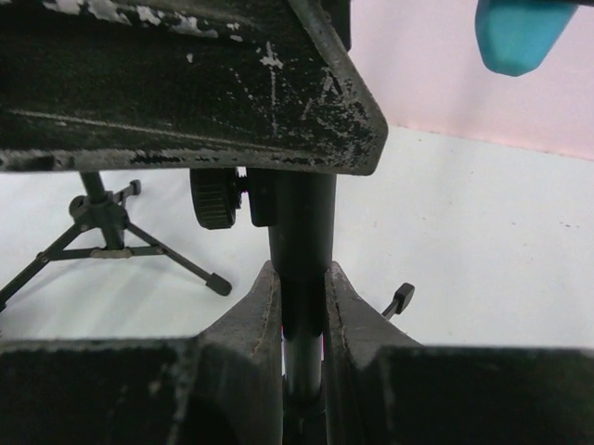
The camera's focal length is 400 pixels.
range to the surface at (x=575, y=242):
405 mm.
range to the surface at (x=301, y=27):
68 mm.
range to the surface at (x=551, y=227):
421 mm.
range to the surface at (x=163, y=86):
68 mm.
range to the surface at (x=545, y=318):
330 mm.
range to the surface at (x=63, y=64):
62 mm.
